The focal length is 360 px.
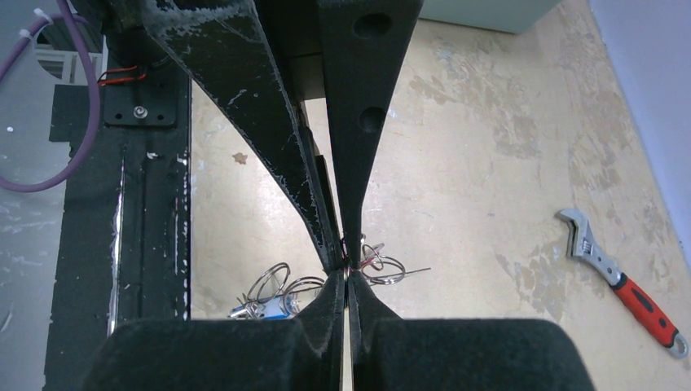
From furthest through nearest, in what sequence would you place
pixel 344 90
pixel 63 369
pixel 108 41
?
pixel 108 41 > pixel 63 369 > pixel 344 90

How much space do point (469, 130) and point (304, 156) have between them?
44.2 centimetres

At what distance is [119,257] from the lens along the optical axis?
0.339 metres

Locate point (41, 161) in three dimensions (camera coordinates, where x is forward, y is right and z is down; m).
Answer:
(0.344, -0.306, -0.038)

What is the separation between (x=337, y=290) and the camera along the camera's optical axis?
0.363 feet

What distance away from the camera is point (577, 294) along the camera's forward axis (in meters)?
0.471

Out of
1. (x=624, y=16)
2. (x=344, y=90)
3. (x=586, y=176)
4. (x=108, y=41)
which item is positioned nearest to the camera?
(x=344, y=90)

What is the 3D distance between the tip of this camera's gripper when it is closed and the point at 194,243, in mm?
272

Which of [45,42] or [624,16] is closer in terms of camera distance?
[45,42]

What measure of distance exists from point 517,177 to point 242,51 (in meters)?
0.500

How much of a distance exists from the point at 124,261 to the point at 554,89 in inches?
25.66

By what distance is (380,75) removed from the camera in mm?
87

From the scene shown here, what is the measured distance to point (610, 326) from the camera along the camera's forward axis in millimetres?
470

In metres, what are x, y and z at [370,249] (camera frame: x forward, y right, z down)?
(0.413, 0.021, 0.058)

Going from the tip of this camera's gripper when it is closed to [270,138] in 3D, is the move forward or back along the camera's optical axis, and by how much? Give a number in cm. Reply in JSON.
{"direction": "back", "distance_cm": 4.6}

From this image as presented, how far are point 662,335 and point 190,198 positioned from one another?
627 mm

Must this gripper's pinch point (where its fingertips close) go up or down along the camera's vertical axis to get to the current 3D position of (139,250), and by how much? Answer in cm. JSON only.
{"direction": "down", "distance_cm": 2.3}

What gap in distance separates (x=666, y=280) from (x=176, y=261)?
2.197ft

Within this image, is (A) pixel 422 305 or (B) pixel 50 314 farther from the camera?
(A) pixel 422 305

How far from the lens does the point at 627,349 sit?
0.466m

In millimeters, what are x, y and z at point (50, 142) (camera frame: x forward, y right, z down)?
(351, -303, -58)

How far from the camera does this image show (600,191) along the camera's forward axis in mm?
539

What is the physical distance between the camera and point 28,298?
309mm

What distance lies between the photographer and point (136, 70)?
39.1 cm

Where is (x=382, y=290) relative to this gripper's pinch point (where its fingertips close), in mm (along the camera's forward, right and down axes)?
(254, 37, 76)

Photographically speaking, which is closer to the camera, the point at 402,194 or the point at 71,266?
the point at 71,266

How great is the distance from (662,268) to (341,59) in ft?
2.171
